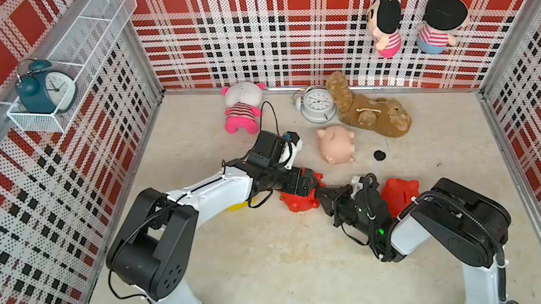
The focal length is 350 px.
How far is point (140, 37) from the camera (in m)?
1.099
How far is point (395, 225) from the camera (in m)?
0.705
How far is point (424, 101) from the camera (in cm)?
121.3
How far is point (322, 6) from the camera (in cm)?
103.6
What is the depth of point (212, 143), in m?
1.102
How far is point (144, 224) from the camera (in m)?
0.480
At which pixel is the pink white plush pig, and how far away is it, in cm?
(242, 112), 107.8 cm
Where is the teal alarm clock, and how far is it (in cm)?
(39, 90), 62.2 cm
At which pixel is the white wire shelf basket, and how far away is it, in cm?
(49, 87), 65.0 cm
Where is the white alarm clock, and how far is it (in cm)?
(315, 104), 114.2 cm
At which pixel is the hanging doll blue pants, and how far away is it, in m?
(444, 13), 0.940 m
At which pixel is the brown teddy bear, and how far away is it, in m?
(383, 116), 1.041 m
